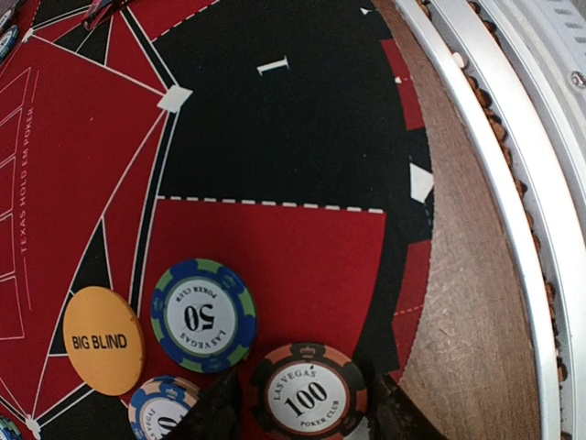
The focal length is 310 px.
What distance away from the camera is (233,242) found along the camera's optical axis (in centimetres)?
10.9

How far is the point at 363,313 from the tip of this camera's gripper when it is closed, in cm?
3.2

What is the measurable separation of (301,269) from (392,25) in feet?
0.377

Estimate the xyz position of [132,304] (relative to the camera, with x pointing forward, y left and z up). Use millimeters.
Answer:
(110, 69, -31)

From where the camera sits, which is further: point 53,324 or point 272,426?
point 53,324

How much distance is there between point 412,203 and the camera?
104mm

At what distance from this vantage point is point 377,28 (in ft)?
0.373

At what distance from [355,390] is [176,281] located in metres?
0.070

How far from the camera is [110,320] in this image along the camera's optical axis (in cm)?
10.7

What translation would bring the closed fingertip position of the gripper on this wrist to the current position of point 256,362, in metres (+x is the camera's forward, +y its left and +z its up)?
(0.009, 0.017, 0.006)

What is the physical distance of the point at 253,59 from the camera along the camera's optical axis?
0.118 meters

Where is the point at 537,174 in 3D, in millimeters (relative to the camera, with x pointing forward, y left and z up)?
(101, -98, 23)

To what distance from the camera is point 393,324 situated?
100 millimetres

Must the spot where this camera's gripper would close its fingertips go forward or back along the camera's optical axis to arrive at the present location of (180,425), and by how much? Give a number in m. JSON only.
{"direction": "back", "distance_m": 0.032}

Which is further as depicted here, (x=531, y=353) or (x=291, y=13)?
(x=291, y=13)

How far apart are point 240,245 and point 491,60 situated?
0.446 ft

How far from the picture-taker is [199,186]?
11.3 centimetres

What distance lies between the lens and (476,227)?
103 millimetres

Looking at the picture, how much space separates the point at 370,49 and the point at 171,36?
0.098 m

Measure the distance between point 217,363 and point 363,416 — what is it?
5.2 cm

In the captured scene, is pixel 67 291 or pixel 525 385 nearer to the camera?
pixel 525 385

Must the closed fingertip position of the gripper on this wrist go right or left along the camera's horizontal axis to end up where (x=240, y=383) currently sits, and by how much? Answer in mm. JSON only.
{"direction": "left", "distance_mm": 23}

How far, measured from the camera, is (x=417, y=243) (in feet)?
0.335

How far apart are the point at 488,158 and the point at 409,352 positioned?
0.262 feet

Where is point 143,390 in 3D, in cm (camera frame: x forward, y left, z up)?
(9.6, 6.0, -6.2)
